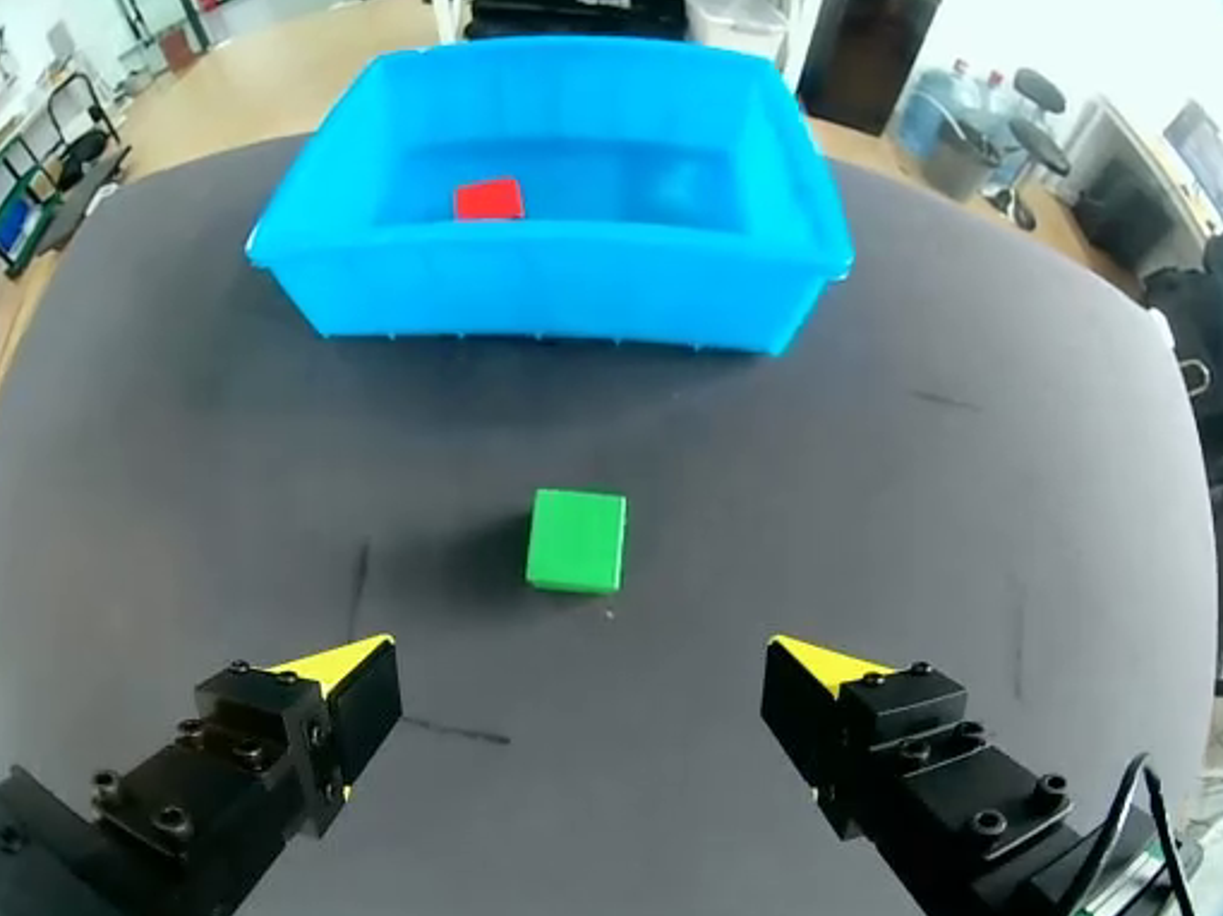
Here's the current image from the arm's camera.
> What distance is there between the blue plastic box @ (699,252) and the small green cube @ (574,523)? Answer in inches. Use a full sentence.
Measured in 3D, the distance from the blue plastic box @ (699,252) to the small green cube @ (574,523) is 4 inches.
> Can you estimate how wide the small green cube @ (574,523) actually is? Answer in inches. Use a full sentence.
Measured across, the small green cube @ (574,523) comes to 1 inch.
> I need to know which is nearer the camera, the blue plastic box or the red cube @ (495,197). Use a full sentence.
In this photo, of the blue plastic box and the red cube @ (495,197), the one closer to the camera is the blue plastic box.
